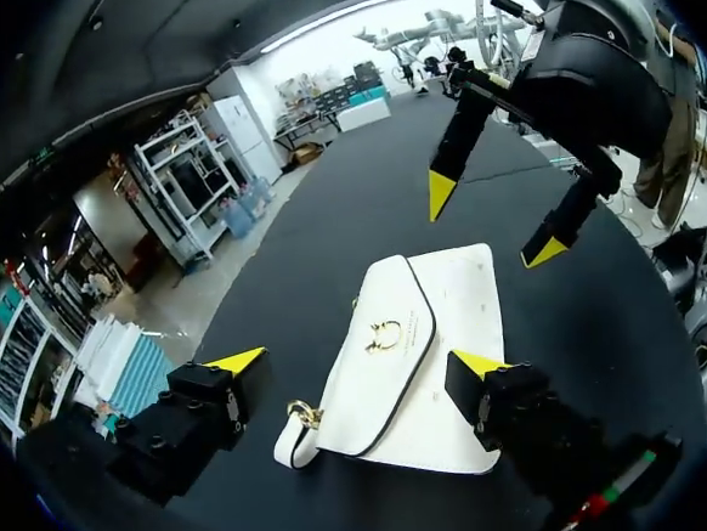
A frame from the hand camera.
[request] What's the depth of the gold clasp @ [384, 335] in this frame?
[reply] 20.9 cm
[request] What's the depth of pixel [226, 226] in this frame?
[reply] 372.2 cm
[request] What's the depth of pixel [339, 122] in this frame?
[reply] 146.9 cm
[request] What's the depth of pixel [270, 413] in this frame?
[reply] 25.0 cm
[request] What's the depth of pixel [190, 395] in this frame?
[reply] 6.6 cm
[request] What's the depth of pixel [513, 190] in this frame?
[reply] 37.0 cm
